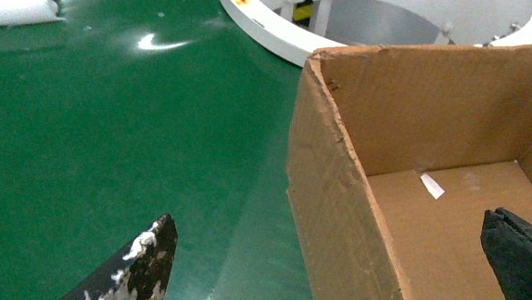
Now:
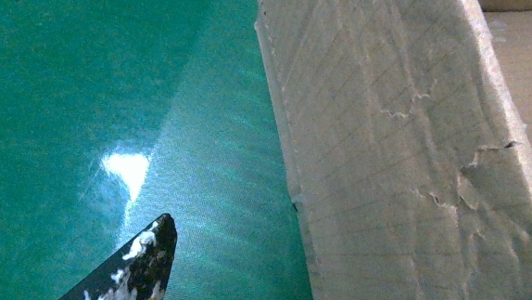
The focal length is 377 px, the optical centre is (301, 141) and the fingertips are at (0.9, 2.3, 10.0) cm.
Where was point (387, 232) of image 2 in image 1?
out of view
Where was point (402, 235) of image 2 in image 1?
out of view
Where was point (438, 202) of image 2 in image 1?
out of view
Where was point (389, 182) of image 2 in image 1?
out of view
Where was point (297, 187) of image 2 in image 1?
out of view
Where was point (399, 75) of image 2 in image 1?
[363, 251]
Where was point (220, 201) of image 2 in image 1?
out of view
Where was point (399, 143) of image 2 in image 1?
[367, 287]
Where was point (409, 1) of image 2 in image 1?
[362, 217]
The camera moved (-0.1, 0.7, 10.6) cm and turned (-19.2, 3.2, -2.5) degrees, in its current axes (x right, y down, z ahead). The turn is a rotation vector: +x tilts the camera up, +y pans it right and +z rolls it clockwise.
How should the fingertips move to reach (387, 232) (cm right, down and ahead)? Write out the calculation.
Same point in image 1: out of view, so can't triangulate
Estimated depth ≈ 10.9 cm
Right of the camera = (x - centre x) · depth / focal length = (387 - 301) · 10.9 / 377 = 2.5 cm
Down from the camera = (y - centre y) · depth / focal length = (232 - 141) · 10.9 / 377 = 2.6 cm
From the fingertips = (right, down, depth) - fingertips = (2.5, 2.6, 10.9) - (0.9, 2.3, 10.0) = (1.6, 0.3, 0.9) cm
Between the fingers? maybe
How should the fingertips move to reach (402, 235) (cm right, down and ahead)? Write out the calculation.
Same point in image 1: out of view, so can't triangulate
Estimated depth ≈ 10.0 cm
Right of the camera = (x - centre x) · depth / focal length = (402 - 301) · 10.0 / 377 = 2.7 cm
Down from the camera = (y - centre y) · depth / focal length = (235 - 141) · 10.0 / 377 = 2.5 cm
From the fingertips = (right, down, depth) - fingertips = (2.7, 2.5, 10.0) - (0.9, 2.3, 10.0) = (1.8, 0.2, 0.0) cm
Between the fingers? yes
